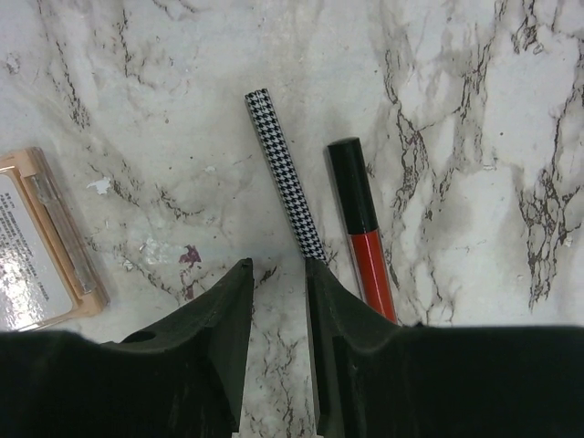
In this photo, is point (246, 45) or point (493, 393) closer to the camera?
point (493, 393)

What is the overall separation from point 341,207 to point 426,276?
0.055 m

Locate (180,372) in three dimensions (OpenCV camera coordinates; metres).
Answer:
(-0.017, 0.023, 0.053)

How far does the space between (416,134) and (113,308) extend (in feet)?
0.502

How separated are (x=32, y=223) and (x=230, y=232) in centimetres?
7.4

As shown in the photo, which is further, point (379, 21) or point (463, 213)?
point (463, 213)

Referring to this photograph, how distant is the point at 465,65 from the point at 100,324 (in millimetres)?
194

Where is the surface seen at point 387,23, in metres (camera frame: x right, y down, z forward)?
(0.037, -0.079, 0.142)

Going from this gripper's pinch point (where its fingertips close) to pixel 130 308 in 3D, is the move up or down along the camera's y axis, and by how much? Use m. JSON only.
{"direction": "down", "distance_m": 0.019}

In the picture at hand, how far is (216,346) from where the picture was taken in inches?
3.02

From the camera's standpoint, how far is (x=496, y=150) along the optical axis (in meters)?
0.159

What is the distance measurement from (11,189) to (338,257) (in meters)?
0.131

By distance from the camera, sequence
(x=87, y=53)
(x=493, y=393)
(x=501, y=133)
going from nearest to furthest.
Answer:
(x=493, y=393) < (x=87, y=53) < (x=501, y=133)

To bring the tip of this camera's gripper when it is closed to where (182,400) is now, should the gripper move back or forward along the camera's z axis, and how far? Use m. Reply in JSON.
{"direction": "back", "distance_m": 0.092}

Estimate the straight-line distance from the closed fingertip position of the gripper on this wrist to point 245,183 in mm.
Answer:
38

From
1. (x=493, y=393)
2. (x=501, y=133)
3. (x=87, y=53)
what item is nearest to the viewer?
(x=493, y=393)

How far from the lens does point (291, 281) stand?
163mm

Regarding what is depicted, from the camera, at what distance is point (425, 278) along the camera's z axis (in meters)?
0.170

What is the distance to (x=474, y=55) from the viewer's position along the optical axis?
0.148m

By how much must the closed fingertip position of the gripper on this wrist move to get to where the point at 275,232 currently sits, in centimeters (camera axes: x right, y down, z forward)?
(-0.3, -1.5, 0.8)

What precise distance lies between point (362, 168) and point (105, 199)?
0.106 m

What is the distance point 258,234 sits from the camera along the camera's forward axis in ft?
0.513

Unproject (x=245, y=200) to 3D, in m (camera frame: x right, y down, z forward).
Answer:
(-0.021, -0.009, 0.152)

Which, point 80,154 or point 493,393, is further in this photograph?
point 80,154

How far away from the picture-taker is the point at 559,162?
0.538 ft

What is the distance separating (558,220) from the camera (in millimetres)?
171

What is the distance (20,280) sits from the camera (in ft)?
0.443
